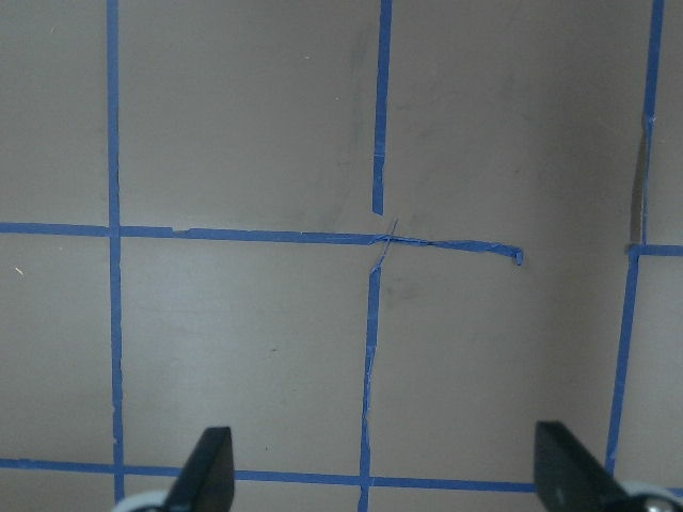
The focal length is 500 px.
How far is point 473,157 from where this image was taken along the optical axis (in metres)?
0.443

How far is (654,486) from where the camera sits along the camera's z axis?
47.8cm

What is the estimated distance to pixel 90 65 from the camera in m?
0.440

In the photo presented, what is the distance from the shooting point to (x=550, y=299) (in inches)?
18.00

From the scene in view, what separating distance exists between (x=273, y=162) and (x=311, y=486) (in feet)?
1.035

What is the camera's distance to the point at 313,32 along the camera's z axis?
432 millimetres

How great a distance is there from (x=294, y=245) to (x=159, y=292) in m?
0.135

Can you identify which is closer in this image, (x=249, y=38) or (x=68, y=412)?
(x=249, y=38)

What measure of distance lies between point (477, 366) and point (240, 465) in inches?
9.82

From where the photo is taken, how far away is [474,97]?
0.436 metres

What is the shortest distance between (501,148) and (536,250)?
0.320 feet

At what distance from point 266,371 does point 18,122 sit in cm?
32.2

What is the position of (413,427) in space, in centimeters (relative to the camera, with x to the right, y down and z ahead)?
(6.8, 16.3, 47.6)

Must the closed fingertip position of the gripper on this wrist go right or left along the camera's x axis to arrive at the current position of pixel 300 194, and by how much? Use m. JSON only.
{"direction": "left", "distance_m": 0.051}

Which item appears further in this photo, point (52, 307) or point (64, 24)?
point (52, 307)

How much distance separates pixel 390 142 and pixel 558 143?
0.490 feet

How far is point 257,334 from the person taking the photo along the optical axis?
0.468m

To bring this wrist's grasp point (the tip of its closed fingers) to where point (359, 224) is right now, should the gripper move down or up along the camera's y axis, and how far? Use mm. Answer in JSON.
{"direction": "up", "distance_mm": 88}

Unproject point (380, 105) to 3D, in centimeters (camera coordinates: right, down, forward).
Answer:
(3.3, -13.5, 43.9)

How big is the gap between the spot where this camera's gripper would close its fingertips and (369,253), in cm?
30.2

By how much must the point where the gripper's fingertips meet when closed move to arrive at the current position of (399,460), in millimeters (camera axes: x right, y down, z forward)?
(43, 139, 320)

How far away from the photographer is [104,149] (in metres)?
0.449

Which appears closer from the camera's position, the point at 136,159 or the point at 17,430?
the point at 136,159

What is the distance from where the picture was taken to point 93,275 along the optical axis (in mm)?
465

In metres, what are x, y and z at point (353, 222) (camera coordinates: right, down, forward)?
(0.010, -0.032, 0.453)
